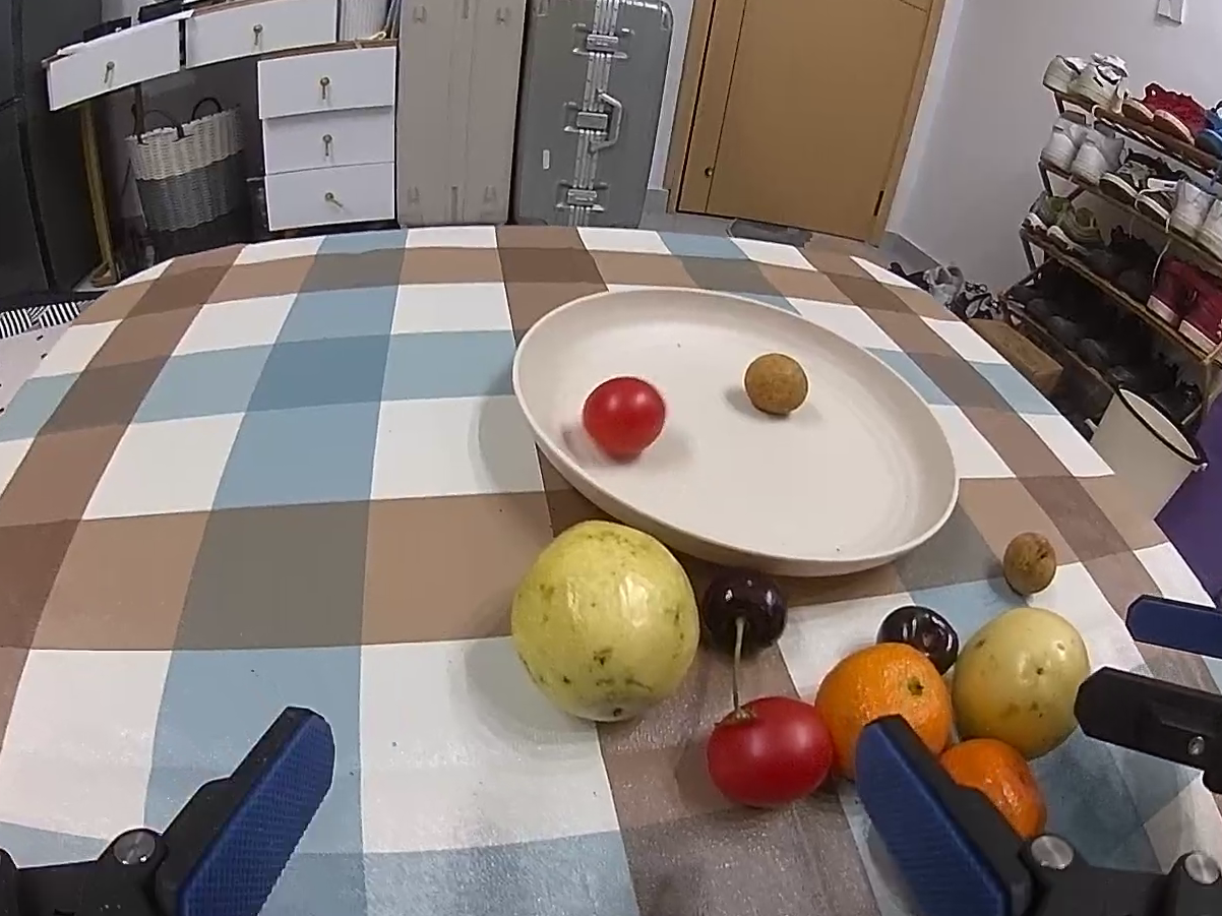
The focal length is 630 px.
By true physical size, the smaller of the large pale yellow-green round fruit located at x=606, y=618 and the red round tomato located at x=622, y=412 is the red round tomato.
For the plate located at x=843, y=486 to get to the large pale yellow-green round fruit located at x=606, y=618, it must be dragged across the image to the left.
If the red round tomato located at x=622, y=412 were picked up and set down at the plate located at x=843, y=486, it would have traveled across the image to the right.
